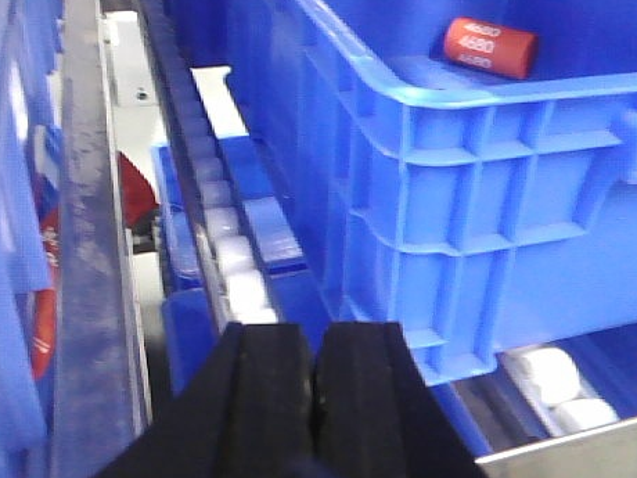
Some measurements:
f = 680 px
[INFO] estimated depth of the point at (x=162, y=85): 621 millimeters
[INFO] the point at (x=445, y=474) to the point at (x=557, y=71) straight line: 622 millimeters
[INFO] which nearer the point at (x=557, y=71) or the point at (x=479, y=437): the point at (x=479, y=437)
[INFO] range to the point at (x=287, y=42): 405 millimeters
